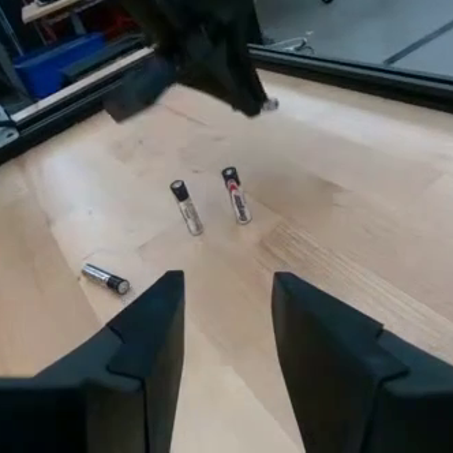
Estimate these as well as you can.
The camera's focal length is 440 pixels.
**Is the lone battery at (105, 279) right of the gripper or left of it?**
Left.

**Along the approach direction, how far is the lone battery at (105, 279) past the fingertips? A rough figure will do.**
7 in.

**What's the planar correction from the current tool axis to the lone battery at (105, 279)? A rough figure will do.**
Left by 3 in, down by 4 in.

